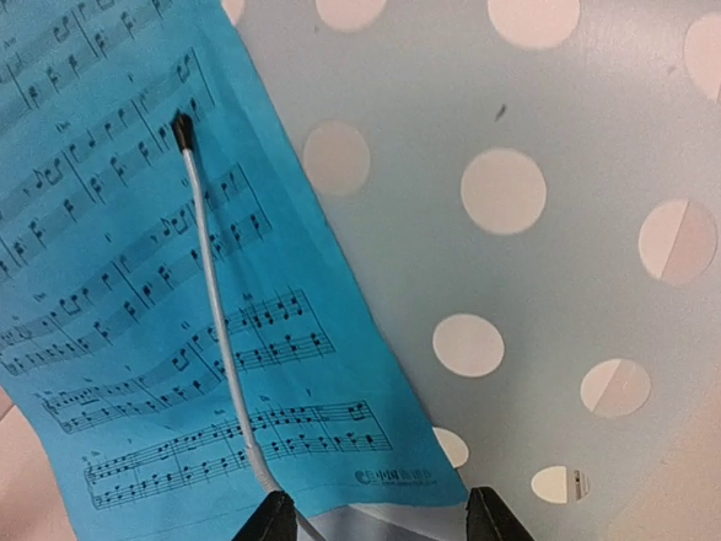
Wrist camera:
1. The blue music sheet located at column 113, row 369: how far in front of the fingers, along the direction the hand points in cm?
6.4
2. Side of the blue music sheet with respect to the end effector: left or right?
left
